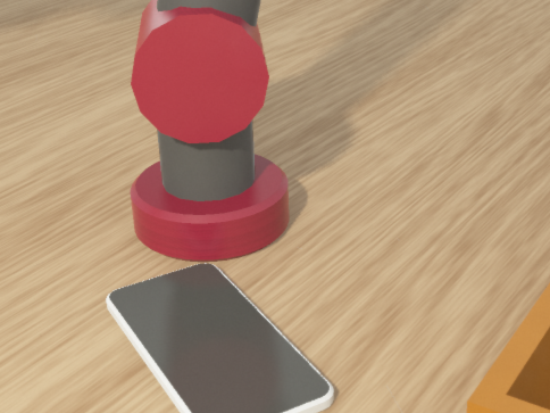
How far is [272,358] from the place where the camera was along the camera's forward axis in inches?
19.34

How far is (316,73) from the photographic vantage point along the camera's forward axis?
905mm

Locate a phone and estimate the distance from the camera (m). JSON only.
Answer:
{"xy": [217, 355], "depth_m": 0.495}

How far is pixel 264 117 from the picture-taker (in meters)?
0.809

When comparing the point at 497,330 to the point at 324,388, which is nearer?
the point at 324,388

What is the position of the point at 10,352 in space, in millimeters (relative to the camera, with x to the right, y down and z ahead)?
(-150, 82, 517)

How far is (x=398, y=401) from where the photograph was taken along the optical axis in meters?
0.471

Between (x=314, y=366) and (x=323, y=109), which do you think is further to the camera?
(x=323, y=109)

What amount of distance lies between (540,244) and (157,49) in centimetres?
27.8

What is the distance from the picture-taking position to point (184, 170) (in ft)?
1.933

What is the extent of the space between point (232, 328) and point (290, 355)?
4.2cm

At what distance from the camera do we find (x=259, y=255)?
0.602 m

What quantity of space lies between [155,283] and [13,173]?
0.226 meters

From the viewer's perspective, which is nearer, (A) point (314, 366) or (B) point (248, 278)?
(A) point (314, 366)

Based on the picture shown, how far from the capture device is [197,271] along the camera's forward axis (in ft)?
1.875

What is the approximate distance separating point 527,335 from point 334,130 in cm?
40.9

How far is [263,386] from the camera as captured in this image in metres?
0.472

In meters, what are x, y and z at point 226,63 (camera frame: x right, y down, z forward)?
(-0.029, -0.085, 0.540)
